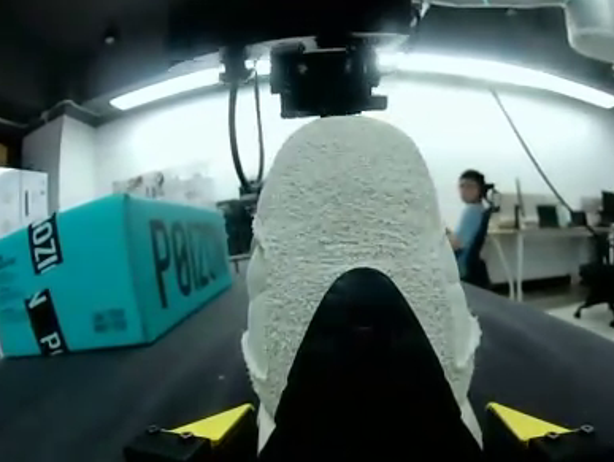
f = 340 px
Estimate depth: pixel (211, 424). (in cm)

8.4 cm

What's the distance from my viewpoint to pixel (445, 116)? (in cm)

321.4 cm

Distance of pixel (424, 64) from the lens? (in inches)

115.1 in

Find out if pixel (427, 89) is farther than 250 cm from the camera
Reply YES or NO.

YES

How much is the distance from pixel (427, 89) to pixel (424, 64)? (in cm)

37.3 cm

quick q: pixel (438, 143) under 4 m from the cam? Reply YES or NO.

YES

